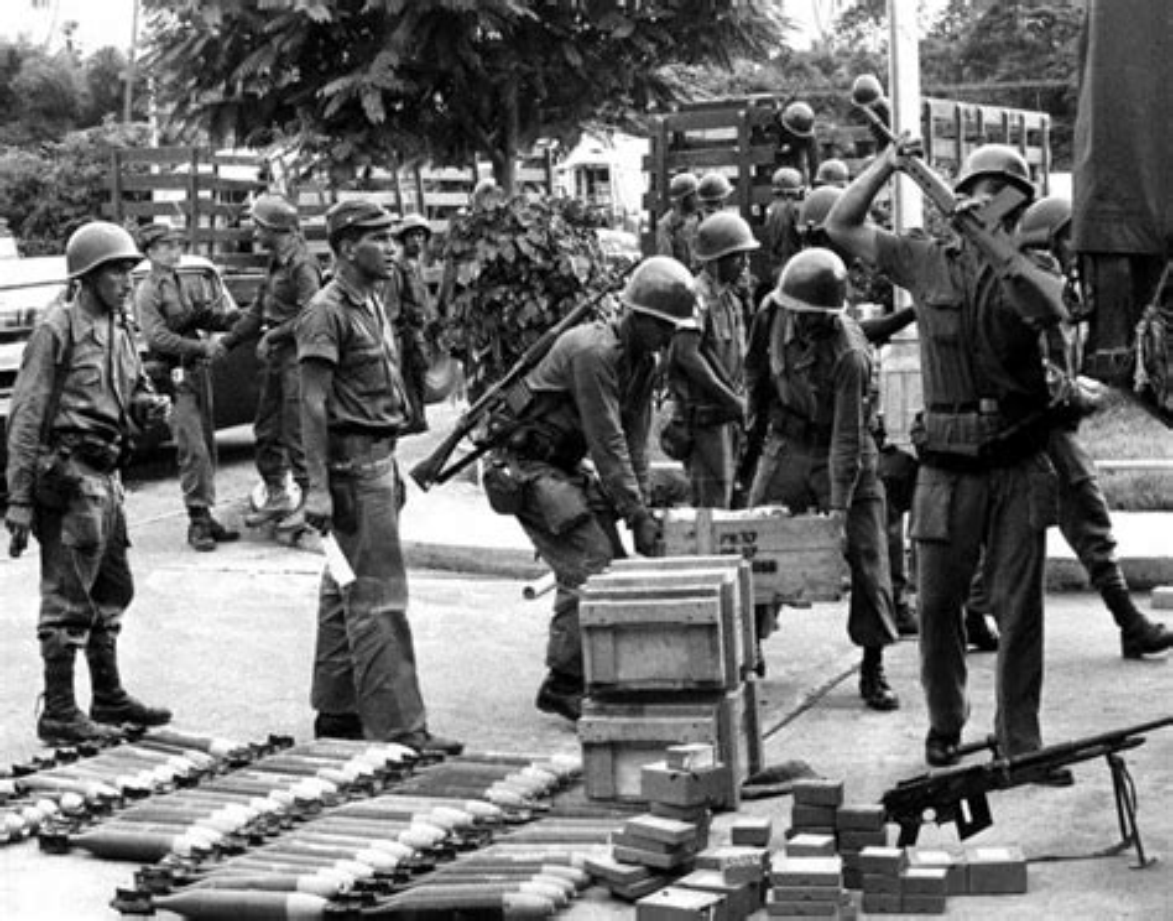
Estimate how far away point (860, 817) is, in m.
7.434
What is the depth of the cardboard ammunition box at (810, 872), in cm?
694.1
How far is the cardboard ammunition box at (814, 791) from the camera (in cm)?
749.2
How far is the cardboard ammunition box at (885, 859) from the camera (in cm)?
714.8
